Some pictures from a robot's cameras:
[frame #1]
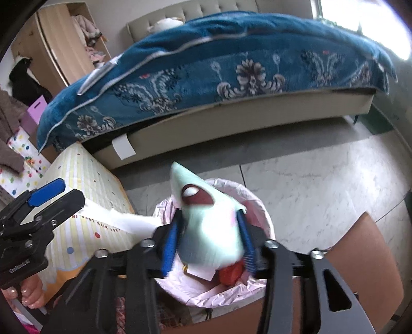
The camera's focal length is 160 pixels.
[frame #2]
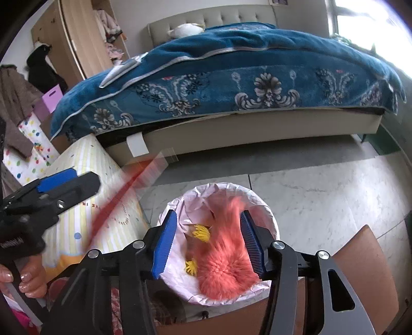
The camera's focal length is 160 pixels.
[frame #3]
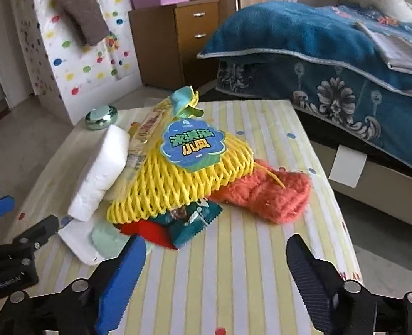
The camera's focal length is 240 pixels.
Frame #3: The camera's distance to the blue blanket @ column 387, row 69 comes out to 32.1 centimeters.
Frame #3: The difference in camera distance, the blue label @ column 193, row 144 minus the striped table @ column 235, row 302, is 4.7 centimeters.
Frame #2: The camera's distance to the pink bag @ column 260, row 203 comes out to 31.6 centimeters.
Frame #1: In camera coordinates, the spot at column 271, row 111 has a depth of 54.0 centimeters.
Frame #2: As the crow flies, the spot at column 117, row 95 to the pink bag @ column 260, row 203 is 52.5 centimeters.
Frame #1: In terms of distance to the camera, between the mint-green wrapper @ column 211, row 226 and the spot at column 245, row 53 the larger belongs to the spot at column 245, row 53.
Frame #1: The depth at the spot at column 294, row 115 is 56.1 centimeters.
